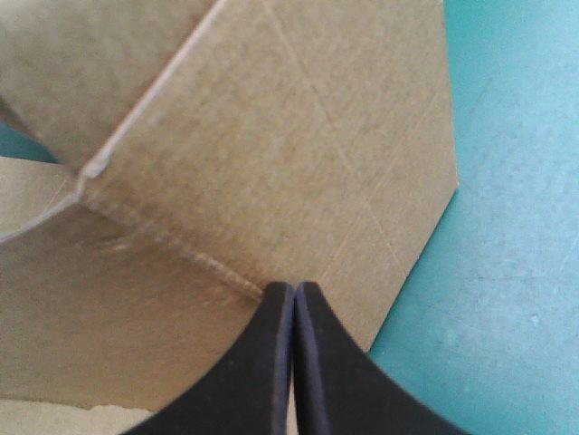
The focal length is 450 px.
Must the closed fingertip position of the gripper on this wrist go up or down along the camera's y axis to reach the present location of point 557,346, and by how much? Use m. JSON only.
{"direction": "down", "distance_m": 0.032}

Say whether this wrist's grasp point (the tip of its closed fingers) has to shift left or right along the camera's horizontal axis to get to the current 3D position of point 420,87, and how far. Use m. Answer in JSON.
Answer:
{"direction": "right", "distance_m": 0.042}

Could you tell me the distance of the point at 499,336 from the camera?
0.664ft

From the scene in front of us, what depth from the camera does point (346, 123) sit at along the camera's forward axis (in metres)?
0.12

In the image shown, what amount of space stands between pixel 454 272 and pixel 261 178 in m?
0.15

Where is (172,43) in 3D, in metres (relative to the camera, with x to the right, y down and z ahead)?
(-0.019, -0.025, 0.075)

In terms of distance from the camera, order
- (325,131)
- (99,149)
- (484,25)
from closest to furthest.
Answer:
1. (99,149)
2. (325,131)
3. (484,25)

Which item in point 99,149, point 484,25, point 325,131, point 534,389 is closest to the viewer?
point 99,149

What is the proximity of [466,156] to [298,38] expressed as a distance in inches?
6.83

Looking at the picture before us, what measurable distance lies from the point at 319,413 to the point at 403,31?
0.329 ft

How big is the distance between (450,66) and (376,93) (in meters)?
0.16

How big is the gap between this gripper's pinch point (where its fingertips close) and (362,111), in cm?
5.9

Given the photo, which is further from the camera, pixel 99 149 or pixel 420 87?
pixel 420 87

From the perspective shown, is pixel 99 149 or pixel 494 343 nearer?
pixel 99 149

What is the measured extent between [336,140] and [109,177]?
0.07 metres

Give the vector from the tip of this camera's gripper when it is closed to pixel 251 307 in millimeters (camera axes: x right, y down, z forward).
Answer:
(-12, -1, 2)

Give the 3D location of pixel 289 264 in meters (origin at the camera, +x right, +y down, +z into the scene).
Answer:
(0.000, 0.020, 0.129)

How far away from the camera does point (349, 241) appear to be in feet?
0.51

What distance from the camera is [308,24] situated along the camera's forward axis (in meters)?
0.09

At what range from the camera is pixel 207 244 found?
0.325ft

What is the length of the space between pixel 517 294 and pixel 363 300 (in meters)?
0.07

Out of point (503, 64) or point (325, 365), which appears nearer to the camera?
point (325, 365)

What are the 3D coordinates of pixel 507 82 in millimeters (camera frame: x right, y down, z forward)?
(119, -62, 245)

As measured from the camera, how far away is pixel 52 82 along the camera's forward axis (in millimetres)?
66

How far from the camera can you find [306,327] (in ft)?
0.31

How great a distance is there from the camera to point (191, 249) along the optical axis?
0.10m

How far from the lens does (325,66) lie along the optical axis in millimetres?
104
